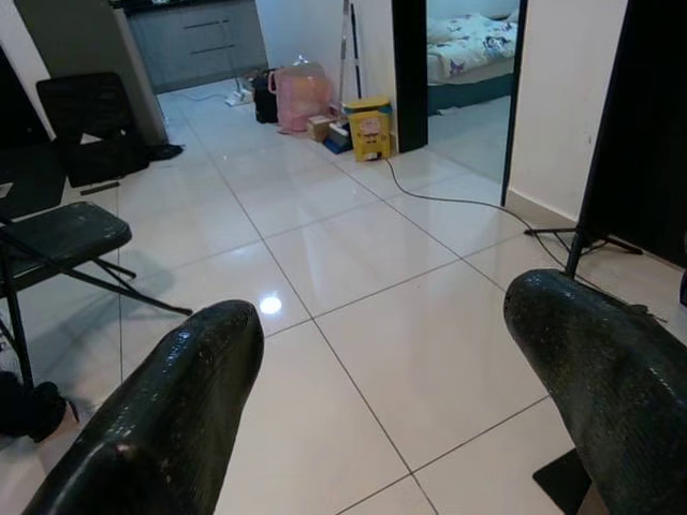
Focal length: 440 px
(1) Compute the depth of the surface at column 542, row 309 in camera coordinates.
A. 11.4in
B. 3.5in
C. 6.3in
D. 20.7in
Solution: B. 3.5in
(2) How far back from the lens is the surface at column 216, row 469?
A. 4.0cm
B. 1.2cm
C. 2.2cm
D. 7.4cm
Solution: D. 7.4cm
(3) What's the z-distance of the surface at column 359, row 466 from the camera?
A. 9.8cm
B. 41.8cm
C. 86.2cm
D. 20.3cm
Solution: C. 86.2cm
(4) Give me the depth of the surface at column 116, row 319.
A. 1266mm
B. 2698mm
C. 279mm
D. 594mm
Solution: A. 1266mm
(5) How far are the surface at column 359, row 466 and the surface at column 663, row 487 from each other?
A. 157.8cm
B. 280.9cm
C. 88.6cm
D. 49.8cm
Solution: C. 88.6cm
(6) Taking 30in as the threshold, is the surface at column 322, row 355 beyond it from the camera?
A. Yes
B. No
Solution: A. Yes
